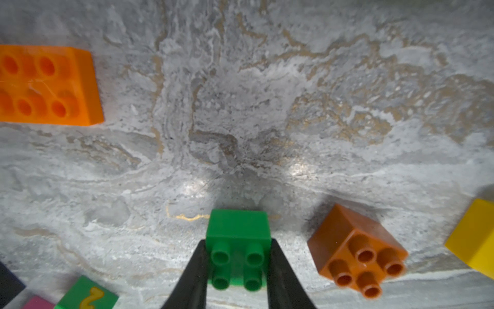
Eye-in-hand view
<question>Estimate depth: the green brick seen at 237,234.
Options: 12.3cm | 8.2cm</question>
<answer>8.2cm</answer>
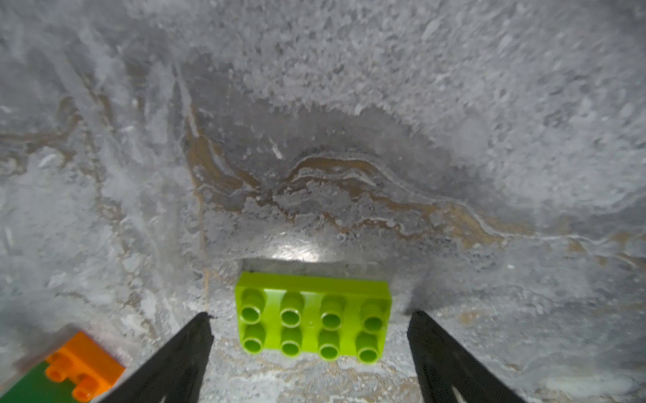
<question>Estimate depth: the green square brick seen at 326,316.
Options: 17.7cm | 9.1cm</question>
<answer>9.1cm</answer>
